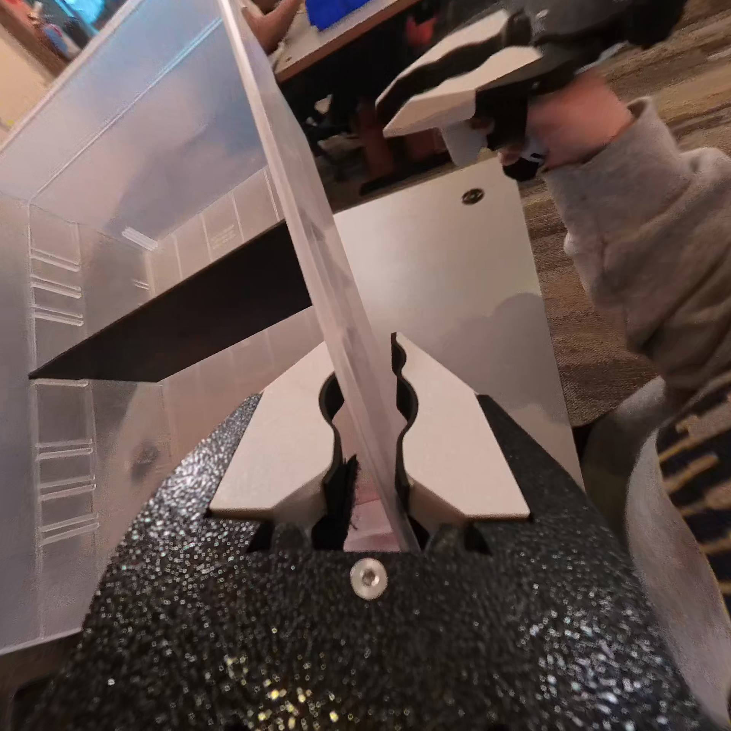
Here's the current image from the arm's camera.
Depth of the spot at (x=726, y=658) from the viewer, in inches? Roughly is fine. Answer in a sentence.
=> The camera is separated from the spot at (x=726, y=658) by 8 inches.
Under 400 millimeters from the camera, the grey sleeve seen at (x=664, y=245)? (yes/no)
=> yes
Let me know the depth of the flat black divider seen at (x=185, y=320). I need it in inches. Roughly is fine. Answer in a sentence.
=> Seen from the camera, the flat black divider seen at (x=185, y=320) lies at a depth of 7 inches.
